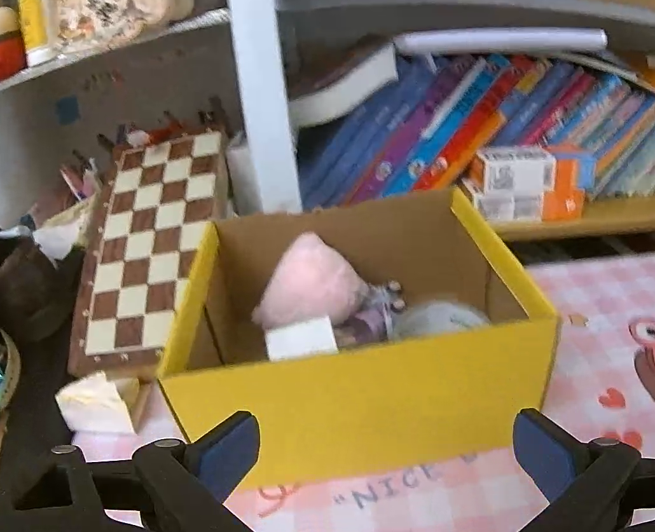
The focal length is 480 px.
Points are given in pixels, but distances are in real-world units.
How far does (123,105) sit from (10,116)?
194mm

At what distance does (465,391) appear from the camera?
275 millimetres

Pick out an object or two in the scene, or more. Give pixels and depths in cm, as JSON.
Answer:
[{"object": "white block", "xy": [300, 339], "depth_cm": 34.1}, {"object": "yellow cardboard box", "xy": [360, 405], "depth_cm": 27.3}, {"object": "pink plush", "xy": [310, 283], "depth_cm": 38.6}, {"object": "small purple toy", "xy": [371, 309], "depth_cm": 42.1}, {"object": "chessboard", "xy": [152, 245], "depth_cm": 44.9}]

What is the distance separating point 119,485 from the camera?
0.084 meters

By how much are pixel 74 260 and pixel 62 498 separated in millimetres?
512

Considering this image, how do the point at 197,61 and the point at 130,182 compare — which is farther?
the point at 197,61

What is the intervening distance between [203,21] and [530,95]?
38.0 cm

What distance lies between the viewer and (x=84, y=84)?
2.217 feet

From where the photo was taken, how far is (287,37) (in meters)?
0.644

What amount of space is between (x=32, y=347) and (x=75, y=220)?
0.222 m

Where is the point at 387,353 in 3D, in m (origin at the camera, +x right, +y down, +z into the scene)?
(0.032, 0.047, 0.254)

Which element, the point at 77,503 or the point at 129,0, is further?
the point at 129,0

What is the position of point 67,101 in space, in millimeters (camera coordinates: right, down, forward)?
(-446, -281, 684)

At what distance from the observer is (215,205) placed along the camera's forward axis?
0.477 meters

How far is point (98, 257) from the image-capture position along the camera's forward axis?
450 mm

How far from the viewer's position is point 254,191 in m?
0.542

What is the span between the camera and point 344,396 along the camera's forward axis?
268 millimetres

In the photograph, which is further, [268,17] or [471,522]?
[268,17]
